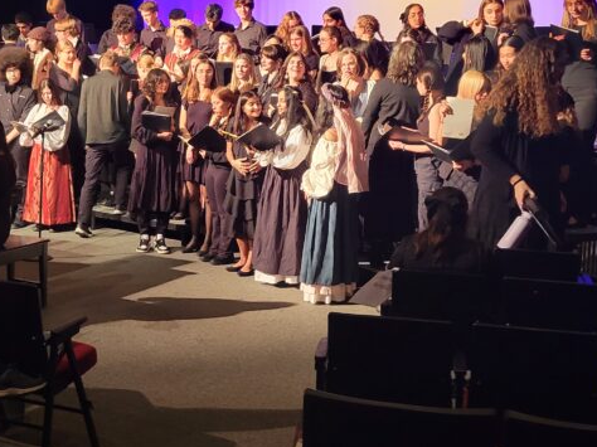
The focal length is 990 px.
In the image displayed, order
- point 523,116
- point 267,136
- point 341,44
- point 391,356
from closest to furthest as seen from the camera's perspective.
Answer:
point 391,356
point 523,116
point 267,136
point 341,44

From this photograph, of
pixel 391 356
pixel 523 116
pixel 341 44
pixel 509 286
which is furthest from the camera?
pixel 341 44

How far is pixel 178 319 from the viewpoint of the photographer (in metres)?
6.44

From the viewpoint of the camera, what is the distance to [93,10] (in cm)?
1521

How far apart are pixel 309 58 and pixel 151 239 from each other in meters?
2.11

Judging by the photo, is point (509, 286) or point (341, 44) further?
point (341, 44)

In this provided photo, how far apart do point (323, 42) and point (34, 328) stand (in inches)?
219

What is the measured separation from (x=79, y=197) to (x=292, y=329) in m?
3.92

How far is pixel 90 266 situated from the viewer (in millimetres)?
7871

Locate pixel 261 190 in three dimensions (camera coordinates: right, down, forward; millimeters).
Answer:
(-293, -257, 7768)

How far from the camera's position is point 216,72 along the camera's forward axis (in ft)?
28.9

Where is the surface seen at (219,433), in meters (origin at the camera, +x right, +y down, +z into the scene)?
(-0.36, 0.95, 4.55)

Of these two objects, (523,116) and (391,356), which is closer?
(391,356)

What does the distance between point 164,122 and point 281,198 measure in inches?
65.6

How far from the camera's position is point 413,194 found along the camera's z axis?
8143 mm

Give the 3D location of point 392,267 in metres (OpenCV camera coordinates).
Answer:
(0.51, 0.24, 5.55)

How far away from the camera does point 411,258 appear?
5.10 m

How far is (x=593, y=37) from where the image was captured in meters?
7.82

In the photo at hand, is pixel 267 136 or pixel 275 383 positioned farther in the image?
pixel 267 136

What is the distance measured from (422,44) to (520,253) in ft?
16.1

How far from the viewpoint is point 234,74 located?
317 inches

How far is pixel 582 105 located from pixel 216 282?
3.06 m

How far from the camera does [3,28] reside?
1213cm
